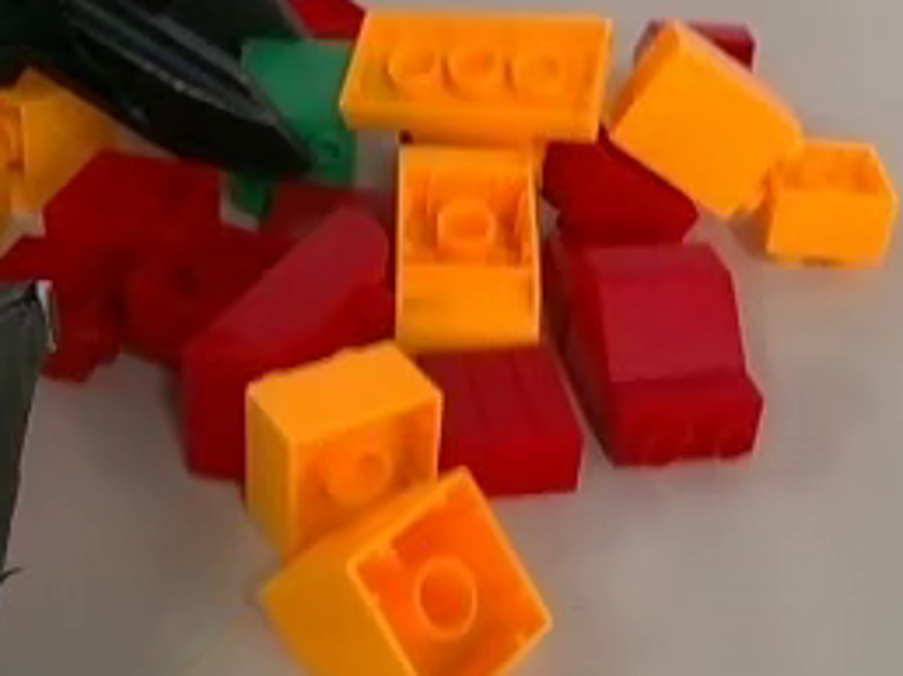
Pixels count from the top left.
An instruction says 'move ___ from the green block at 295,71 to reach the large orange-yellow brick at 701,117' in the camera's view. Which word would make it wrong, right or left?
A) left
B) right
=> A
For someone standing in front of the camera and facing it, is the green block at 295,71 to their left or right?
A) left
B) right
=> B
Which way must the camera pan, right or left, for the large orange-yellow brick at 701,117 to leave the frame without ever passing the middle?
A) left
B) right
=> A
